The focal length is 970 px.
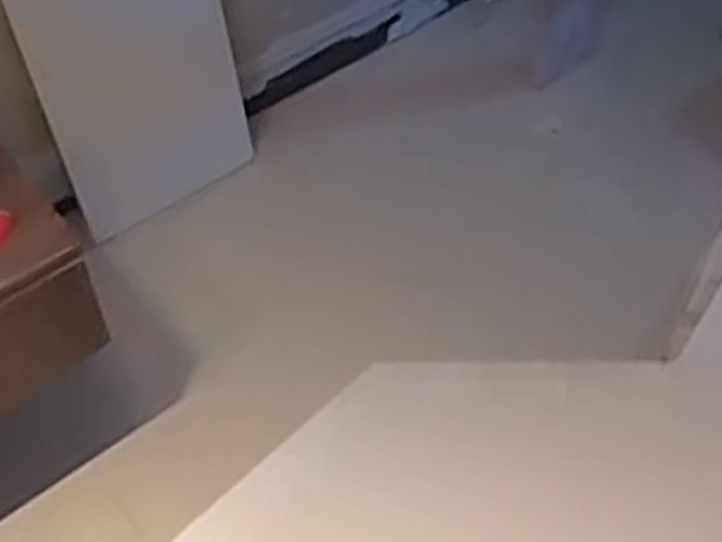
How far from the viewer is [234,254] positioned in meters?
1.817

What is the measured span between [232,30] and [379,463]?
3.619ft

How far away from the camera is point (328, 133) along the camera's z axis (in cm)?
181.7

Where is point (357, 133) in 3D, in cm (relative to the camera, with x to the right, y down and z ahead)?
(-0.6, -26.3, 182.9)

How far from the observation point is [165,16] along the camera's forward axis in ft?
5.027

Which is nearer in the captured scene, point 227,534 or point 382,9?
point 227,534

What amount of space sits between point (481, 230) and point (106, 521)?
0.904 meters

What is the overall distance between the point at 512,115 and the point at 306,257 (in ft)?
1.579

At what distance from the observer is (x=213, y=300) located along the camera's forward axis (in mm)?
1806

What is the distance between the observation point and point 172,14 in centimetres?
153.8

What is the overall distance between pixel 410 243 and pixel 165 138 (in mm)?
530

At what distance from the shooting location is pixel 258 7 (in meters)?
1.645

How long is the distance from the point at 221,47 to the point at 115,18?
0.206 m

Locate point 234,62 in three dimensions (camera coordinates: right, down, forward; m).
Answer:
(-0.221, -0.365, 1.679)

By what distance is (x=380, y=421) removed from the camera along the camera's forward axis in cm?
74.0

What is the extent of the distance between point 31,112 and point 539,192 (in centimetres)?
94.8

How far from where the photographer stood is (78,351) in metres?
1.157

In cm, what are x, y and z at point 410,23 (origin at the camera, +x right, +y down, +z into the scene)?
(10.5, -52.3, 201.3)

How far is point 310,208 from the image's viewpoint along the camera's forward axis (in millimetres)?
1850
